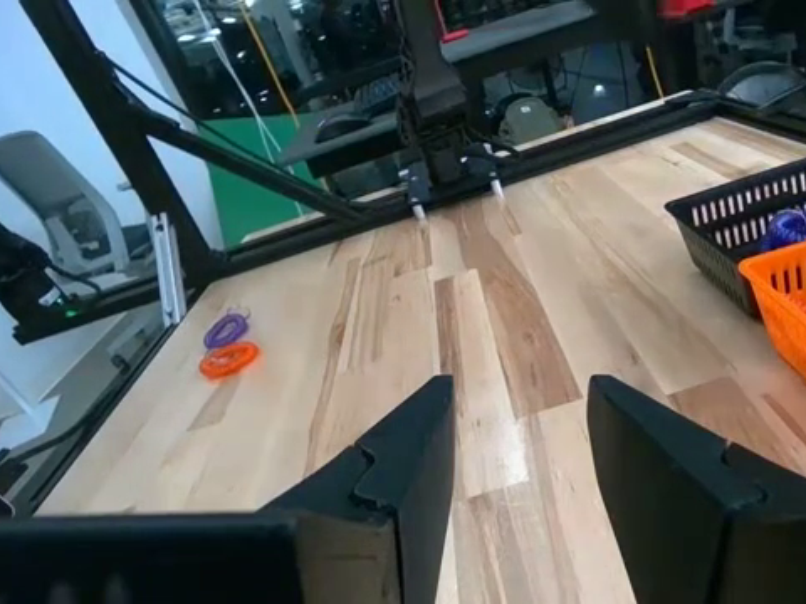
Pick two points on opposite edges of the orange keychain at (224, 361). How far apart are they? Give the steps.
Physical size ~ 5.8 cm
Endpoints: (200, 370), (257, 350)
Size in the image = sqrt((257 - 200)**2 + (370 - 350)**2) = 60 px
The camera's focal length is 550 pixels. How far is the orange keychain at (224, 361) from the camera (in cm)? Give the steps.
Distance = focal length * physical size / size in the image = 550 * 5.8 / 60 = 53.2 cm
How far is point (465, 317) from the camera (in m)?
0.459
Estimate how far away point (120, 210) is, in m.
2.981
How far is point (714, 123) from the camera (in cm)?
69.7
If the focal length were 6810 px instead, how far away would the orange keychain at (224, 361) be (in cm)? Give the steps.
Distance = focal length * physical size / size in the image = 6810 * 5.8 / 60 = 658.3 cm
